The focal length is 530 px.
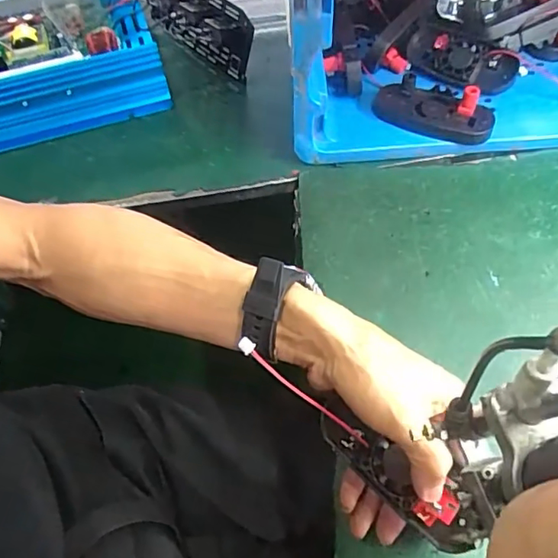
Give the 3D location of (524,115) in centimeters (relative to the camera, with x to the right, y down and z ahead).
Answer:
(25.0, -16.7, 53.6)

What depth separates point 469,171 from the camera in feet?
1.71

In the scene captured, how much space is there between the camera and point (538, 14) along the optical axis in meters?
0.55

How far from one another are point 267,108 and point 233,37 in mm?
90

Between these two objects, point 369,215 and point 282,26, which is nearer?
point 369,215

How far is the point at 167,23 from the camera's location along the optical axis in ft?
2.03

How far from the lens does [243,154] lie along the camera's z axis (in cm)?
55.1

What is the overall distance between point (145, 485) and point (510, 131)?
481 millimetres

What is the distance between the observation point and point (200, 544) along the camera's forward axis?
475 mm

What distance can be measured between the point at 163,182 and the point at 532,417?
0.43m

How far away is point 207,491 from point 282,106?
0.42m

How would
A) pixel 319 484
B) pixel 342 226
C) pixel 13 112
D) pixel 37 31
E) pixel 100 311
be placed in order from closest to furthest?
pixel 100 311 → pixel 319 484 → pixel 342 226 → pixel 13 112 → pixel 37 31

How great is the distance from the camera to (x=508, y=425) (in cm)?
20.2

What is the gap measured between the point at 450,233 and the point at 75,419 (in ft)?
1.25

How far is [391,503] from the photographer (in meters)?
0.33

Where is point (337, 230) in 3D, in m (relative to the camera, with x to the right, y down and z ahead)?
(0.054, -0.046, 0.489)

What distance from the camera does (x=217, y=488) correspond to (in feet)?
1.49

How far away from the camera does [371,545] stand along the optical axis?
0.35 metres

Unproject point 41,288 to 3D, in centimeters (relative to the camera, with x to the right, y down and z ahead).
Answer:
(-19.2, 0.8, 42.1)

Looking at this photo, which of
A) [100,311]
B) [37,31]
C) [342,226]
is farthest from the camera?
[37,31]

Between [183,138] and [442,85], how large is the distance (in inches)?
11.19

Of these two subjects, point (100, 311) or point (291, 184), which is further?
point (291, 184)

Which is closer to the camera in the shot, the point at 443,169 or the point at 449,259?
the point at 449,259
